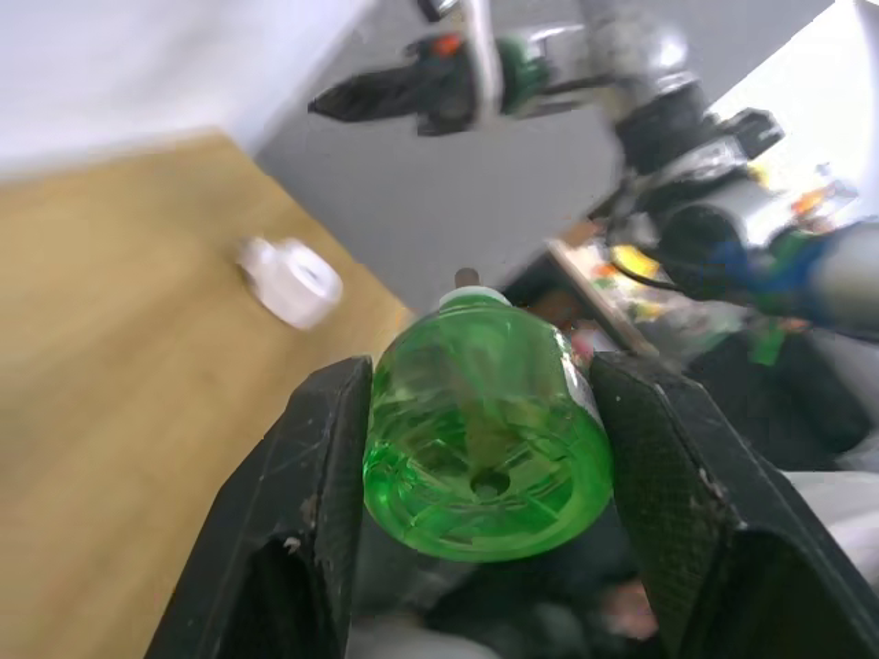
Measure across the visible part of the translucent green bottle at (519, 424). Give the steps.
Actual span ≈ 3.7 cm
Edge pixels: (371, 424), (599, 424)
Apparent span = 599 - 371 = 228 px
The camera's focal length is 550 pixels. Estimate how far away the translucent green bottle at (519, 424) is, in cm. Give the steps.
Depth = focal length × actual span / apparent span = 550 × 3.7 / 228 = 8.9 cm
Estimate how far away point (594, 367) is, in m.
0.10
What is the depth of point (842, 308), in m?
0.28
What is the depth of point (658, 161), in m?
0.32
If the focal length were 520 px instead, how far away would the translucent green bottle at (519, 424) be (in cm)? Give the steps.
Depth = focal length × actual span / apparent span = 520 × 3.7 / 228 = 8.4 cm
